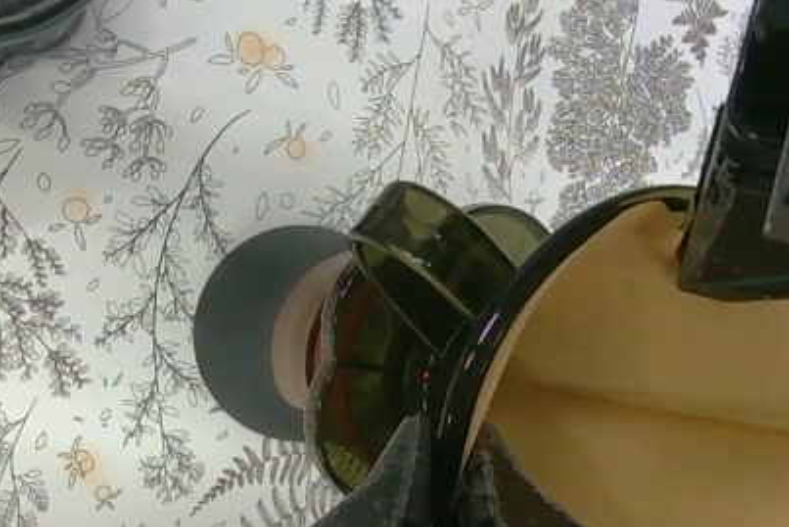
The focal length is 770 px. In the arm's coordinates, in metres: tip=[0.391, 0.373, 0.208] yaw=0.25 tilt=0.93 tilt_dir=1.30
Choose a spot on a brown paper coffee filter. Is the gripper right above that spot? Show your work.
Brown paper coffee filter: at (703, 431)
Going straight down, the gripper lands at: (334, 399)
Error right in the image ≈ 0.065 m
Error up in the image ≈ -0.006 m
Image right, in the arm's axes = (cos(yaw), sin(yaw)) = (cos(0.25), sin(0.25)) = (0.969, 0.247)
Image up, in the arm's axes = (-sin(yaw), cos(yaw)) = (-0.247, 0.969)
Move = error right * image right + error up * image up = 0.065 * (0.969, 0.247) + (-0.006) * (-0.247, 0.969) = (0.064, 0.010) m
New position = tip + move = (0.391, 0.373) + (0.064, 0.010) = (0.455, 0.383) m
Length of the move = sqrt(0.064^2 + 0.010^2) = 0.065 m
Lined up (within 0.02 m)? 0.065 >= 0.02, so no
